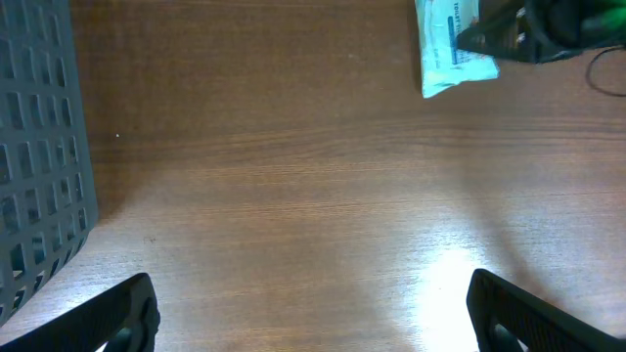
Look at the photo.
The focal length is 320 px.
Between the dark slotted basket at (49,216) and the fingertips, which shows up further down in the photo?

The fingertips.

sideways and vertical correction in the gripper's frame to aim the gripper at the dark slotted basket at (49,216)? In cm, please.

23.4 cm left, then 8.1 cm down.

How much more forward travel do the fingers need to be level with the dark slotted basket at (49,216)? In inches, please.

6.4 in.

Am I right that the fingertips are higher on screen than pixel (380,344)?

Yes.

